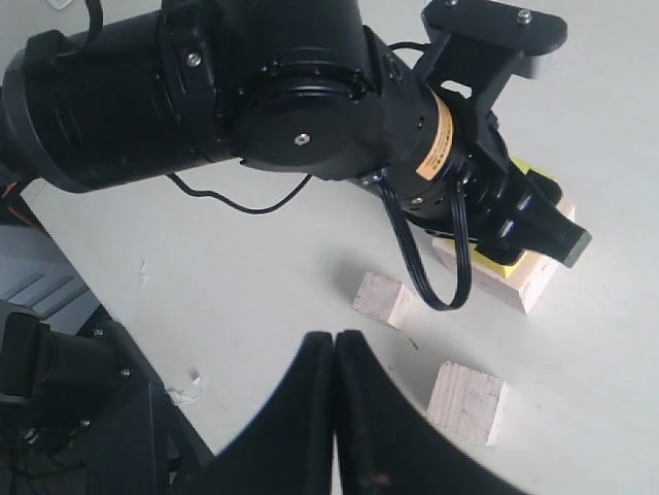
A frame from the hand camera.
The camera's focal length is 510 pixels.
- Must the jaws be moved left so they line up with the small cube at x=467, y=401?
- No.
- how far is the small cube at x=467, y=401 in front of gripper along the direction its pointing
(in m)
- Approx. 0.226 m.
